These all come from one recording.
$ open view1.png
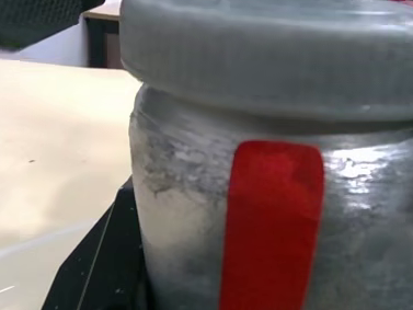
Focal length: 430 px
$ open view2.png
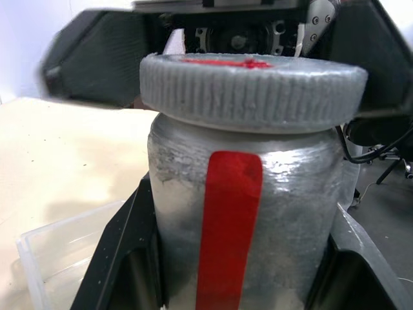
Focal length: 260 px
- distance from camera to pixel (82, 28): 64 mm
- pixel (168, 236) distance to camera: 61 mm
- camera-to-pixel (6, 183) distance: 361 mm
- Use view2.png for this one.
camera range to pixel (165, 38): 98 mm
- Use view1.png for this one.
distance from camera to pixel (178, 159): 57 mm
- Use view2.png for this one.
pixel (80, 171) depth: 404 mm
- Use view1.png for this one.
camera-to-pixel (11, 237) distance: 324 mm
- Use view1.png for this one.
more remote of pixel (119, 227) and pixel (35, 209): Pixel (35, 209)
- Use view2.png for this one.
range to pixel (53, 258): 236 mm
